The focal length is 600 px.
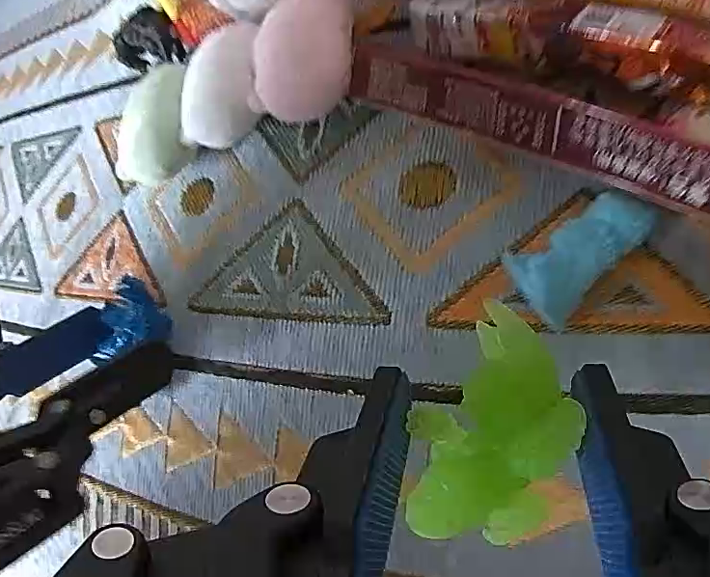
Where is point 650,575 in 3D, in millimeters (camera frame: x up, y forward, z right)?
(-38, 64, 36)

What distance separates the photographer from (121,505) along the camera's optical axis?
225mm

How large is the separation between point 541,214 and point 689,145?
52mm

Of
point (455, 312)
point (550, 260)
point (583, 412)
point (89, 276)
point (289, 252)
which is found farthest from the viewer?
point (89, 276)

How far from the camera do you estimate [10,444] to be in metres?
0.15

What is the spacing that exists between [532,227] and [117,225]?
7.13 inches

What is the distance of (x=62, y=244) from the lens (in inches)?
10.71

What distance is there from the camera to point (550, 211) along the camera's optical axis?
0.16 m

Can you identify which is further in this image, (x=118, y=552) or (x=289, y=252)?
(x=289, y=252)

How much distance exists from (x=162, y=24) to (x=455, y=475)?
0.23 m

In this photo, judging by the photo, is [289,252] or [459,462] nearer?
[459,462]

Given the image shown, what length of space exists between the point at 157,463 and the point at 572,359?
0.519 ft

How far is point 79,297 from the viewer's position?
0.26 m

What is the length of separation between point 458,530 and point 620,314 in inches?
2.90

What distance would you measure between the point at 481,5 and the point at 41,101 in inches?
11.08

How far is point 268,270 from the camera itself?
206mm

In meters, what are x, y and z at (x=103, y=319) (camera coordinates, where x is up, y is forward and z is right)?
(-0.014, 0.220, -0.099)

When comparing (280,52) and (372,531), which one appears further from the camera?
(280,52)

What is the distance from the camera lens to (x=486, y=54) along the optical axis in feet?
0.54

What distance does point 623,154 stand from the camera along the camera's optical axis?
0.431 feet

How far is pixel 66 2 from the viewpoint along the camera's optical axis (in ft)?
1.10

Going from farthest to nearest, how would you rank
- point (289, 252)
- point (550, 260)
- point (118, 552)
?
1. point (289, 252)
2. point (550, 260)
3. point (118, 552)

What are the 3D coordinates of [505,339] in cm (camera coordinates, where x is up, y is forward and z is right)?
(-1.1, 12.2, 3.1)
